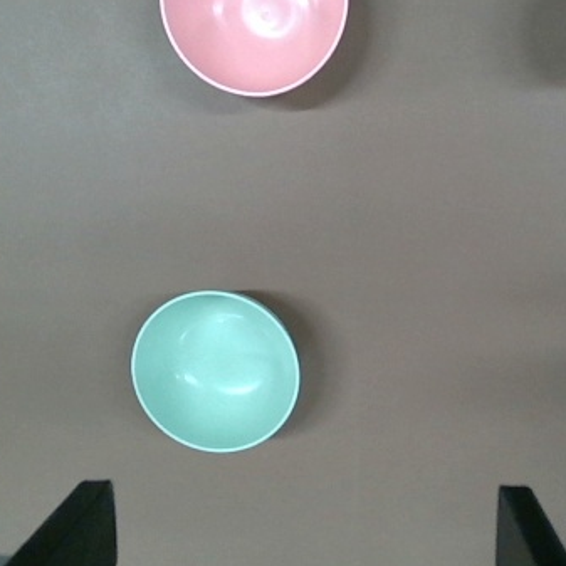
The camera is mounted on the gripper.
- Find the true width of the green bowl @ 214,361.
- about 13.3 centimeters
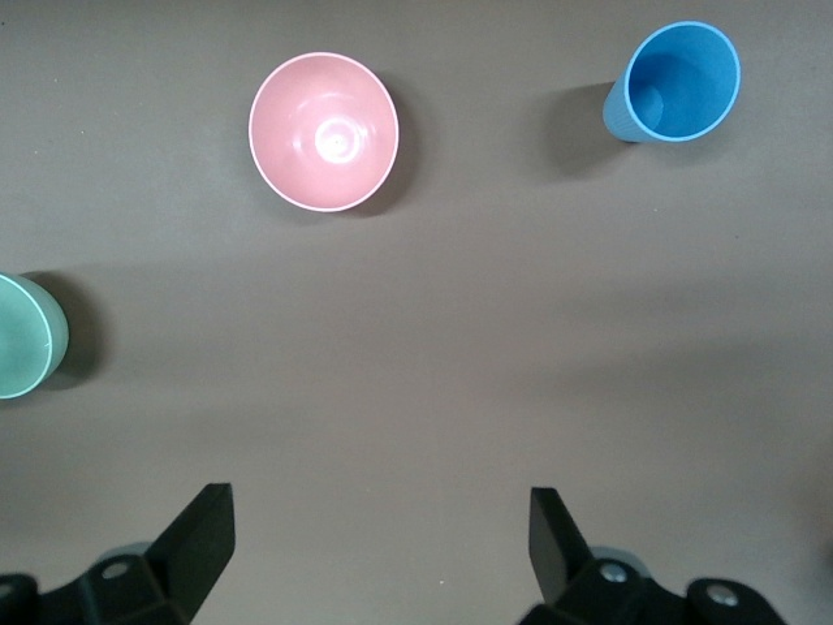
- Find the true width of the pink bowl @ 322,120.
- about 13.4 centimeters
